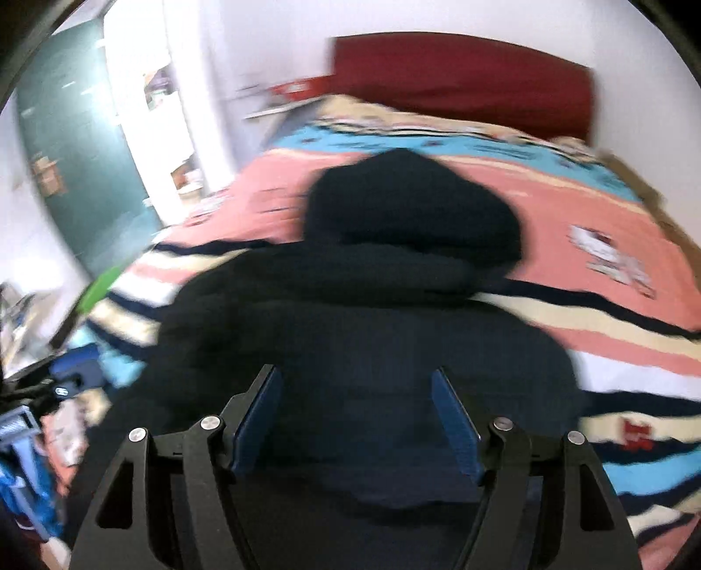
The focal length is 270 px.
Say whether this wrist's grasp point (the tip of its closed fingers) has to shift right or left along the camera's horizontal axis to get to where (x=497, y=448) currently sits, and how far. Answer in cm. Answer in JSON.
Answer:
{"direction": "right", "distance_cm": 4.2}

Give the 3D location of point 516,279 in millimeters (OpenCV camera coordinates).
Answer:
(256, -32, 377)

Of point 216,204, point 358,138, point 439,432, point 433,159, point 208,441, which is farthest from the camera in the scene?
point 358,138

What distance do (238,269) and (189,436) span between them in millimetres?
336

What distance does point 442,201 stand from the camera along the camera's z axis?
370 millimetres

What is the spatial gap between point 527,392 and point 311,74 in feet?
6.11

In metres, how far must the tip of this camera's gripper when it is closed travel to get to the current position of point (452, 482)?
0.15

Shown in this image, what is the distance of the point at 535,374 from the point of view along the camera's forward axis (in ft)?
0.79

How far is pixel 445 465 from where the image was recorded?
193mm

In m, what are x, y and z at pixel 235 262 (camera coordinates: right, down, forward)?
(-0.179, -0.055, 0.377)

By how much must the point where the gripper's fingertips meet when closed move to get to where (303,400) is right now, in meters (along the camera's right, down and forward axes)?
(-0.050, 0.058, 0.111)

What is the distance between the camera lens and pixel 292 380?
0.25m

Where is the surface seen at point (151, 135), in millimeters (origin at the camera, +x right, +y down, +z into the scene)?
(-1579, -1273, 1367)

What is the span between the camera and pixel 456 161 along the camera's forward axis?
2.335 feet

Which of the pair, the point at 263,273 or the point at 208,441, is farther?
the point at 263,273

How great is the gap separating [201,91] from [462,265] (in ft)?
4.45

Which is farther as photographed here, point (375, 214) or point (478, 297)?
point (375, 214)

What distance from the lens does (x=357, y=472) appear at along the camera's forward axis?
198 mm

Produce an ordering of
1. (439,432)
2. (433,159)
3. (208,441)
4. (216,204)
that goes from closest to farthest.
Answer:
(208,441) → (439,432) → (433,159) → (216,204)

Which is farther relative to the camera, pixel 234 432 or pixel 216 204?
pixel 216 204

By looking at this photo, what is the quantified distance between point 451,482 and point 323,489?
110mm

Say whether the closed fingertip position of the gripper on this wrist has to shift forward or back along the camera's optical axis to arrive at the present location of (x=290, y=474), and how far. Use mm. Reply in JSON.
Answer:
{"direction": "forward", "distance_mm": 70}

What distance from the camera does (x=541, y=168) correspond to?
0.69 meters

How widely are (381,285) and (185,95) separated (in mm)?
1412

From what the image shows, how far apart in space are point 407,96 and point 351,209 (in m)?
1.17

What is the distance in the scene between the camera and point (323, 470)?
20.2 centimetres

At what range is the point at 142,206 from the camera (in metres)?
1.47
